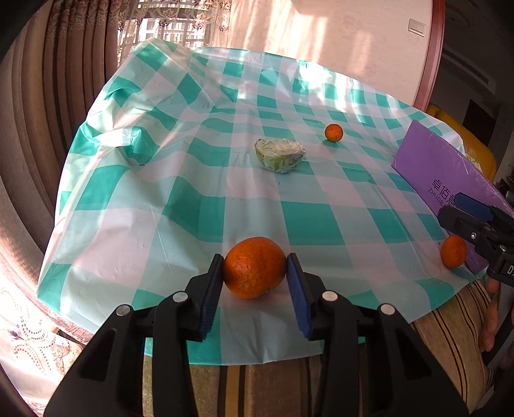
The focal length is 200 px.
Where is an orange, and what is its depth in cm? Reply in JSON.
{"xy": [254, 265], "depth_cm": 10.3}
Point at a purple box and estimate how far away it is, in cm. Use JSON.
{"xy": [421, 165], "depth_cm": 26.2}
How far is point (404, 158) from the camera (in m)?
0.31
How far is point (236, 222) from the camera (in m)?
0.17
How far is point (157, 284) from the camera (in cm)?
10.5
